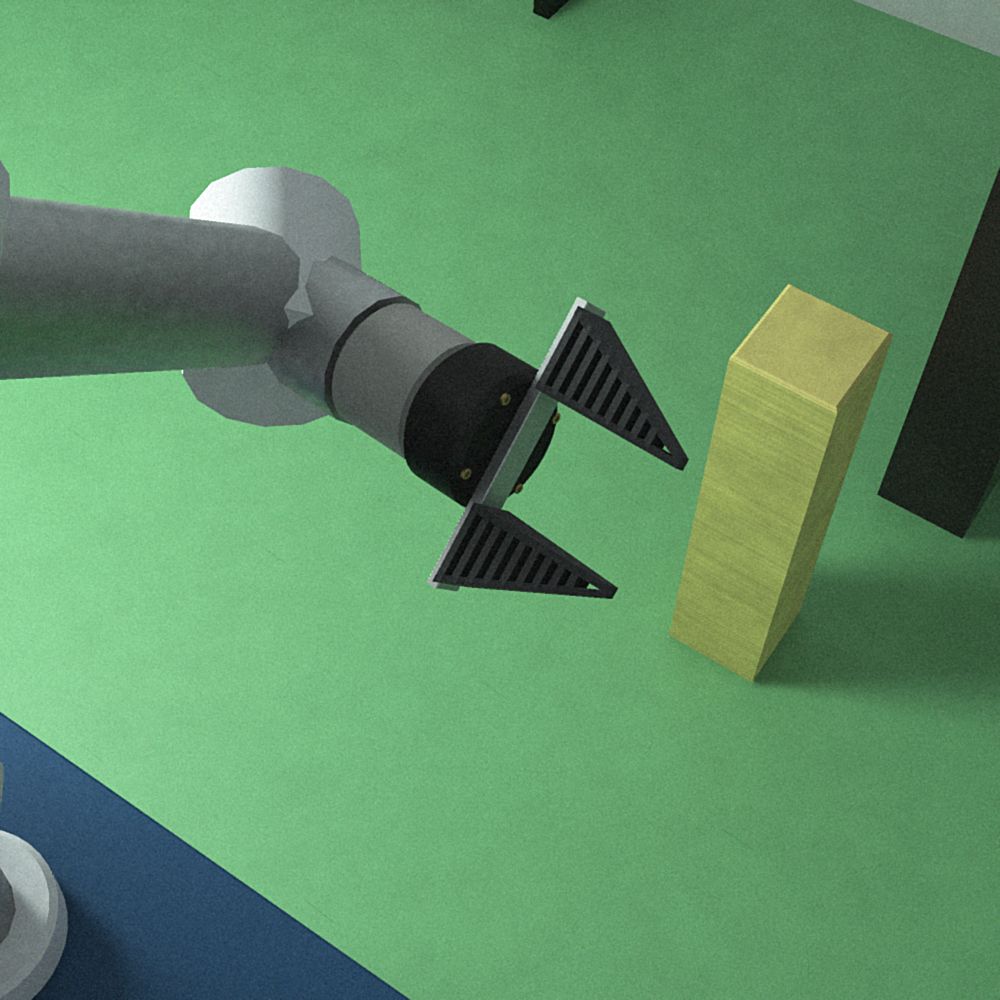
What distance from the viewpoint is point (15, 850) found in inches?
34.78

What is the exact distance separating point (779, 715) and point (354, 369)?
50.26 inches

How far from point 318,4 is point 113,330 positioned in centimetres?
218.0

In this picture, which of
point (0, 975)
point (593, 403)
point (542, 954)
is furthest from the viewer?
point (542, 954)

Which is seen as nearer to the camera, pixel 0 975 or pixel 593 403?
pixel 593 403

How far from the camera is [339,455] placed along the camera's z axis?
2.04 metres

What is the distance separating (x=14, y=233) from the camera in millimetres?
496

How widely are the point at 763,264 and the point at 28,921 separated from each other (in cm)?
164.6

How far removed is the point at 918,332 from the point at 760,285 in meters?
0.23

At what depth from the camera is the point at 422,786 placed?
1773 mm

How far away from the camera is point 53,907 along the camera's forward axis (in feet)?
2.84

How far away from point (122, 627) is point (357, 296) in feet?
4.25

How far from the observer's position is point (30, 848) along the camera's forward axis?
34.91 inches

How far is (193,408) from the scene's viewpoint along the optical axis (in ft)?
6.84

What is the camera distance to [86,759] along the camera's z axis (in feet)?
5.85

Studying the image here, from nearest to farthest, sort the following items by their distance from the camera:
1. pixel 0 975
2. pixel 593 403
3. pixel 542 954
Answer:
pixel 593 403, pixel 0 975, pixel 542 954

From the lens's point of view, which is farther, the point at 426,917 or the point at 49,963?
the point at 426,917

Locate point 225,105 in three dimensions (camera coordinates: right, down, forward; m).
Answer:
(-0.427, -0.613, 2.437)

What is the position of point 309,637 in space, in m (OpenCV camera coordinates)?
(-0.229, 0.165, 1.883)

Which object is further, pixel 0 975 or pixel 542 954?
pixel 542 954

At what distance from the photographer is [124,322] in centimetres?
55.4

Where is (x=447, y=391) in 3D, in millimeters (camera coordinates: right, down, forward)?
(-21, -44, 631)

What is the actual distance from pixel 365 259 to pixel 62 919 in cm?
149.2
